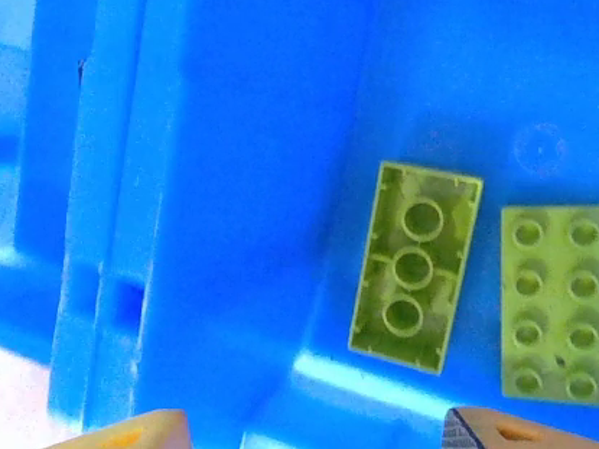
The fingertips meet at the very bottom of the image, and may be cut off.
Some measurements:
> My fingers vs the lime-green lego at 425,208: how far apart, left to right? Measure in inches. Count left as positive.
-1.4
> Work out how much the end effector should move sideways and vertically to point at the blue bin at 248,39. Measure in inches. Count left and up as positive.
[0.6, 2.2]
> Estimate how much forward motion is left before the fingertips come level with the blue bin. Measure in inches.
2.2
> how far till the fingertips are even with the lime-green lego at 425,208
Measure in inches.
3.7
